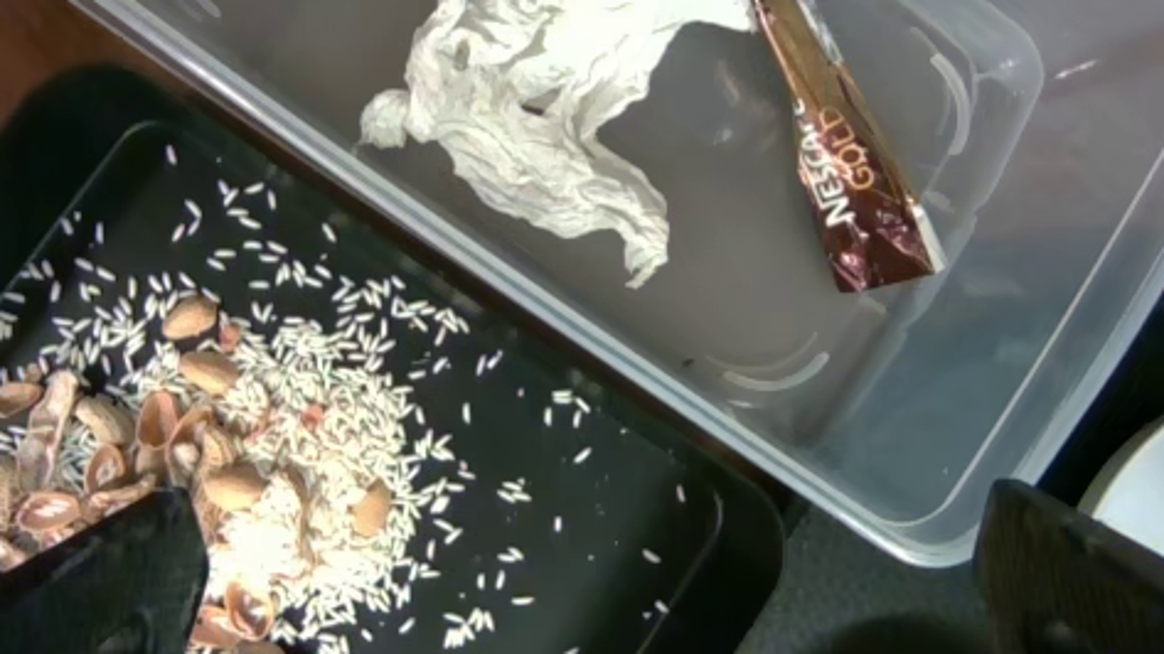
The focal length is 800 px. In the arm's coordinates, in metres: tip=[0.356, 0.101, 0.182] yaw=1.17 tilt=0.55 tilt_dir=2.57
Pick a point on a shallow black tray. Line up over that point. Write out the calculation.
Shallow black tray: at (79, 168)
Spot straight below the gripper: (540, 389)
Gap right in the image ≈ -0.157 m
Gap up in the image ≈ 0.074 m
Image right, in the arm's axes = (cos(yaw), sin(yaw)) = (cos(1.17), sin(1.17)) = (0.390, 0.921)
Image up, in the arm's axes = (-sin(yaw), cos(yaw)) = (-0.921, 0.390)
Move = gap right × image right + gap up × image up = -0.157 × (0.390, 0.921) + 0.074 × (-0.921, 0.390) = (-0.129, -0.116) m
New position = tip + move = (0.356, 0.101) + (-0.129, -0.116) = (0.227, -0.015) m
Length of the move = √((-0.129)² + (-0.116)²) = 0.173 m
Already lined up (within 0.02 m)? 0.173 ≥ 0.02, so no
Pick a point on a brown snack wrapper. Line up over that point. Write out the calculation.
Brown snack wrapper: at (877, 234)
Spot straight below the gripper: (540, 389)
Gap right in the image ≈ 0.112 m
Gap up in the image ≈ 0.053 m
Image right, in the arm's axes = (cos(yaw), sin(yaw)) = (cos(1.17), sin(1.17)) = (0.390, 0.921)
Image up, in the arm's axes = (-sin(yaw), cos(yaw)) = (-0.921, 0.390)
Move = gap right × image right + gap up × image up = 0.112 × (0.390, 0.921) + 0.053 × (-0.921, 0.390) = (-0.005, 0.124) m
New position = tip + move = (0.356, 0.101) + (-0.005, 0.124) = (0.351, 0.225) m
Length of the move = √((-0.005)² + 0.124²) = 0.124 m
Already lined up (within 0.02 m)? 0.124 ≥ 0.02, so no
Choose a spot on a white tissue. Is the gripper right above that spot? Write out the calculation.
White tissue: at (542, 38)
Spot straight below the gripper: (540, 389)
Gap right in the image ≈ -0.002 m
Gap up in the image ≈ 0.111 m
Image right, in the arm's axes = (cos(yaw), sin(yaw)) = (cos(1.17), sin(1.17)) = (0.390, 0.921)
Image up, in the arm's axes = (-sin(yaw), cos(yaw)) = (-0.921, 0.390)
Move = gap right × image right + gap up × image up = -0.002 × (0.390, 0.921) + 0.111 × (-0.921, 0.390) = (-0.103, 0.041) m
New position = tip + move = (0.356, 0.101) + (-0.103, 0.041) = (0.253, 0.142) m
Length of the move = √((-0.103)² + 0.041²) = 0.111 m
Lined up (within 0.02 m)? 0.111 ≥ 0.02, so no
